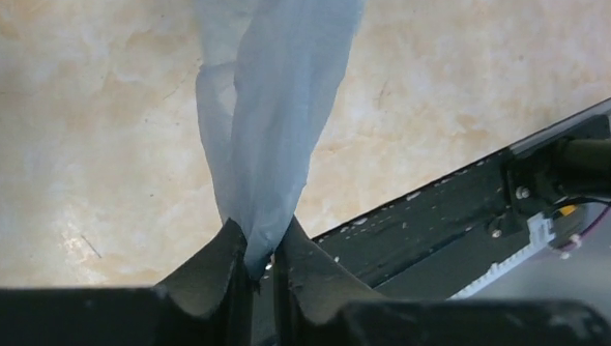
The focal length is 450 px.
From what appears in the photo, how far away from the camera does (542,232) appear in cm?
53.3

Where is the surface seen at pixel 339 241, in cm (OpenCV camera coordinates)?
(2.7, 5.7, 38.2)

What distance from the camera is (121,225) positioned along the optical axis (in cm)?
28.4

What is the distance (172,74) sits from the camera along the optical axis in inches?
11.41

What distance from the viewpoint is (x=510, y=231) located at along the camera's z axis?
496mm

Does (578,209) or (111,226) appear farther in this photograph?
(578,209)

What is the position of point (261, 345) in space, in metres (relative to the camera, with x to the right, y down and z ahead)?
(-0.035, 0.132, 0.347)

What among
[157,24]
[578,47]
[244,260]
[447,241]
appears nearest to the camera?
[244,260]

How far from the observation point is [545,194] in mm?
507

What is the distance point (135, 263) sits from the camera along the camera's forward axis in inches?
11.52

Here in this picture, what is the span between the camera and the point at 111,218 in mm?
280

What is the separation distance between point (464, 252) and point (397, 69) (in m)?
0.196

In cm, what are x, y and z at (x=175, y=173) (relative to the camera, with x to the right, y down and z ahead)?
(-8.9, 0.0, 30.0)

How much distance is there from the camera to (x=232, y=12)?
305mm

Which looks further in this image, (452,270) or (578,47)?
(578,47)

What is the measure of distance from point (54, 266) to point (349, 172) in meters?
0.231

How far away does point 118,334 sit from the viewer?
0.033 m

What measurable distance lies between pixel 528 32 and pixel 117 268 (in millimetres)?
465

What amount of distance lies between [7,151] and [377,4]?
298 millimetres

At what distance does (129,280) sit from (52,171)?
0.289 feet

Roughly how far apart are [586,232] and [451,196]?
0.248 meters

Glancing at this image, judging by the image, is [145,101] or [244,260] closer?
[244,260]

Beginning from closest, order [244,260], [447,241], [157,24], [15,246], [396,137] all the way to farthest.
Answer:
[244,260], [15,246], [157,24], [396,137], [447,241]
